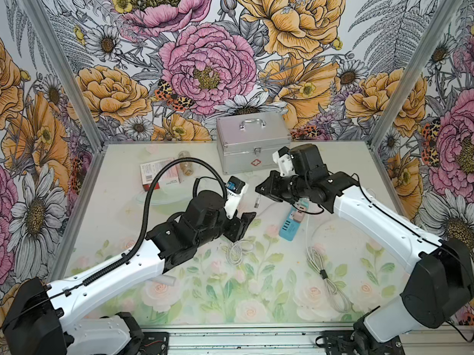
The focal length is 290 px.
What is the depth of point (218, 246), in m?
0.94
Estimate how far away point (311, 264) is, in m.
0.89
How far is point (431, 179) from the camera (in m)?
0.95
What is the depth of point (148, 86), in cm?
106.6
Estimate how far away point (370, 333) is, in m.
0.64
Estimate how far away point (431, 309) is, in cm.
44.1
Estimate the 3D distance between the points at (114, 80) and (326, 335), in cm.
105.2
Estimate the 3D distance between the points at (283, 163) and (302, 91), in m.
0.43
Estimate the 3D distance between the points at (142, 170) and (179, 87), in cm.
33.6
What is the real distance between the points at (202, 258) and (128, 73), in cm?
68.1
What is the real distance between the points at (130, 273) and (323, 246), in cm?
66.2
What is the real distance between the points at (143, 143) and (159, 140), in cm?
7.3
